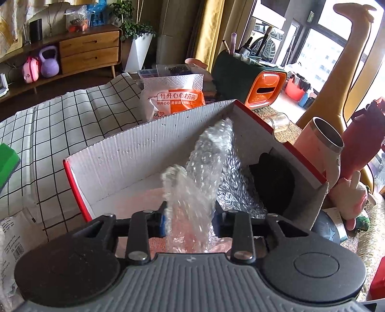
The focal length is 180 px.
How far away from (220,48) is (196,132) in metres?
1.399

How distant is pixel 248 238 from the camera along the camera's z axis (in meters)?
0.066

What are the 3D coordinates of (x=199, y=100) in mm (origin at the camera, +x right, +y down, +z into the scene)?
(17, -112, 332)

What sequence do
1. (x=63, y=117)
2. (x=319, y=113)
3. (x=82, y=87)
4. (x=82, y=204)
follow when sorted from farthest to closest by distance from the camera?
(x=82, y=87) > (x=319, y=113) > (x=63, y=117) > (x=82, y=204)

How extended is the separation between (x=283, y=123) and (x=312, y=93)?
7.072 feet

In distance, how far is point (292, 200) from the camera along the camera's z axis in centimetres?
23.8

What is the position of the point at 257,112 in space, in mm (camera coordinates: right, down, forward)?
(185, -129, 463)

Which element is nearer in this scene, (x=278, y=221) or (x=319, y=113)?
(x=278, y=221)

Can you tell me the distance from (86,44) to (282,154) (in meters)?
1.430

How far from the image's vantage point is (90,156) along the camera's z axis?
0.165m

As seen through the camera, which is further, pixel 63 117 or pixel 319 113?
pixel 319 113

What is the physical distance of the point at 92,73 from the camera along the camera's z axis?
1.324 m

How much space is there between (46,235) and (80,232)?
197 millimetres

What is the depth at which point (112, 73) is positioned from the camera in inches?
51.65

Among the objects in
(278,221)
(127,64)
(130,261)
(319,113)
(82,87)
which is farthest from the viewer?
(127,64)

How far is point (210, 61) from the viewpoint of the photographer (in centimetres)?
138.0

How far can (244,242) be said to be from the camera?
0.210 feet

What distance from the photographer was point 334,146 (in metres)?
0.227

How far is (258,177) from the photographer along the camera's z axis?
0.249 metres

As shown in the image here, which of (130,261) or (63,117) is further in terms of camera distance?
(63,117)

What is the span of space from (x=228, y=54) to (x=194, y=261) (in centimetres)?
44.8

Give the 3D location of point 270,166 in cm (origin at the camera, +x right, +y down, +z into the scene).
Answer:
(11.4, 1.1, 24.1)

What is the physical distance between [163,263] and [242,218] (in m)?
0.046
